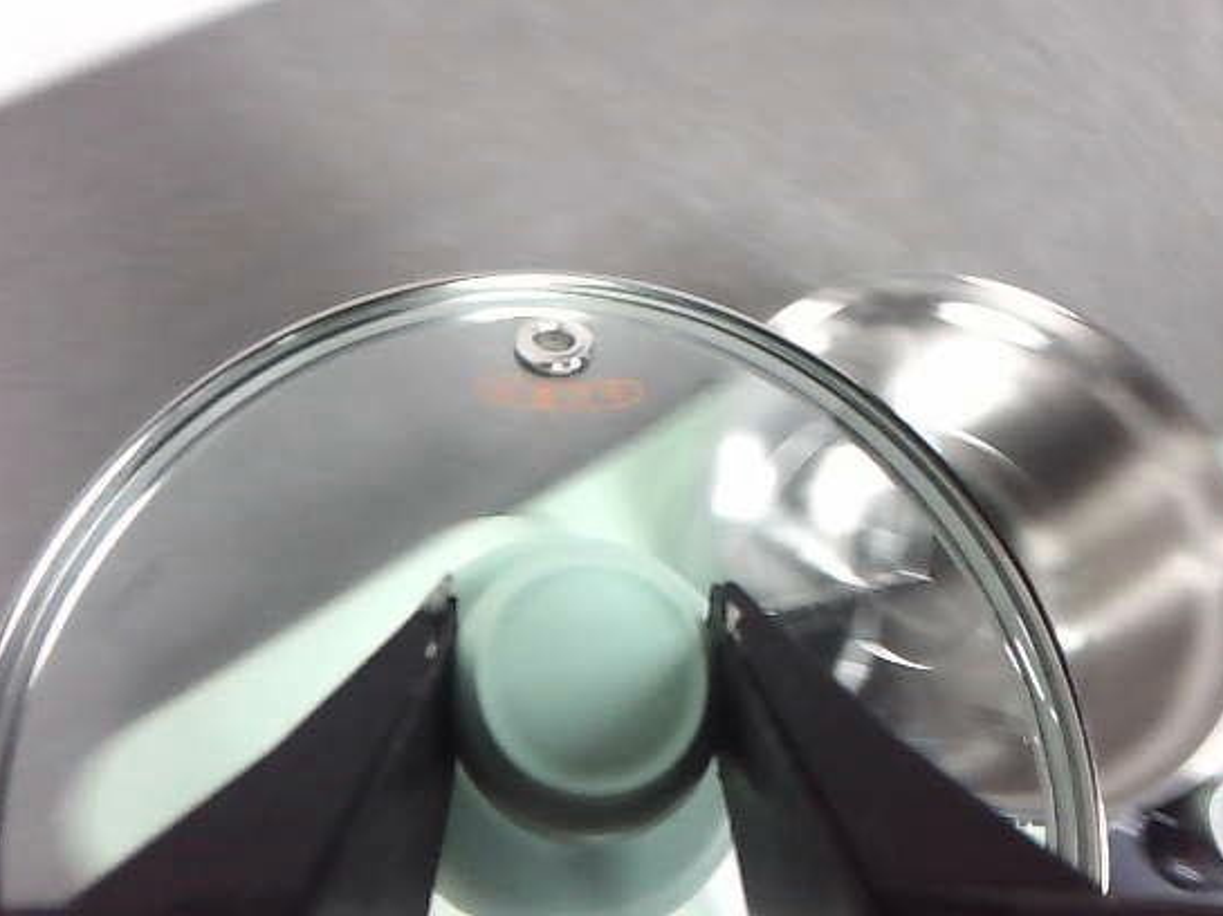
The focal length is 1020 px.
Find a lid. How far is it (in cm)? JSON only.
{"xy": [301, 515], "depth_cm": 16.4}
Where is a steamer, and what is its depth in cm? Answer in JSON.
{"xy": [1040, 447], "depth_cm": 31.9}
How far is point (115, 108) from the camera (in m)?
0.49
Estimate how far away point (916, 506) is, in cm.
17.1
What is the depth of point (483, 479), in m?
0.18
